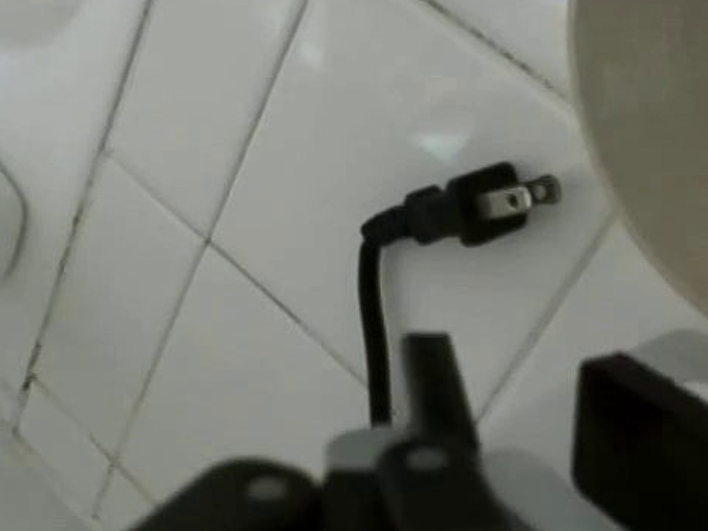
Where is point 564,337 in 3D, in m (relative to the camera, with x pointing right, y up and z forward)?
(0.056, -0.019, 0.302)

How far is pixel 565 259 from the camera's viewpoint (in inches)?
11.69

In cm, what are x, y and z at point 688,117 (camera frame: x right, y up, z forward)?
(6.8, 3.0, 22.9)

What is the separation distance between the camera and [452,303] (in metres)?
0.321

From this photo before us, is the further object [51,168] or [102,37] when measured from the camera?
[51,168]

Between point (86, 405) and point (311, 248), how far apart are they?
13.8cm

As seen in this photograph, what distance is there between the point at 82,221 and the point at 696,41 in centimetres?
25.0

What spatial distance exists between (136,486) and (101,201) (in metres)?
0.111

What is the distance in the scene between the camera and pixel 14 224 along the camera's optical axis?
16.68 inches

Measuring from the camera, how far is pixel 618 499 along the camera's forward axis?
15.1 centimetres

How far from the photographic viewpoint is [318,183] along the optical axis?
340mm

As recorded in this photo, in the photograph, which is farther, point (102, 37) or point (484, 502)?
point (102, 37)

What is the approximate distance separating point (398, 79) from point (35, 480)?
0.794ft

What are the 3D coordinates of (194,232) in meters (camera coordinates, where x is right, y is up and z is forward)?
(-0.054, 0.011, 0.377)

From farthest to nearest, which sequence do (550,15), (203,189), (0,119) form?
(0,119)
(203,189)
(550,15)

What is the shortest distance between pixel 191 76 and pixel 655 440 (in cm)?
25.5

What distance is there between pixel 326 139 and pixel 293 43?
0.100 feet

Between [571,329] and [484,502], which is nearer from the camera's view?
[484,502]

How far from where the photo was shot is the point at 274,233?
35.5 cm

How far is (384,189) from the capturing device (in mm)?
327

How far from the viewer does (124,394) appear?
16.43 inches

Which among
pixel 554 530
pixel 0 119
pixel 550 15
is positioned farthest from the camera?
pixel 0 119

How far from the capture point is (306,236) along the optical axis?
0.348 meters
